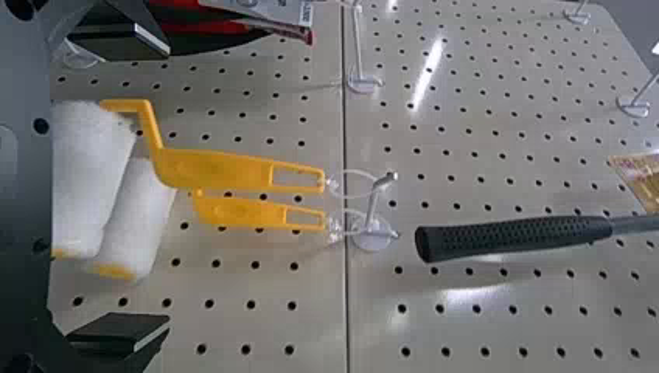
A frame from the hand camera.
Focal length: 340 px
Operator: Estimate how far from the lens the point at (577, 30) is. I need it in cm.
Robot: 46.7 centimeters
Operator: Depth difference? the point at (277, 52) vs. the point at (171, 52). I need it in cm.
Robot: 11.6 centimeters
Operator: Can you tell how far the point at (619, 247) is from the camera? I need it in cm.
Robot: 29.5 centimeters
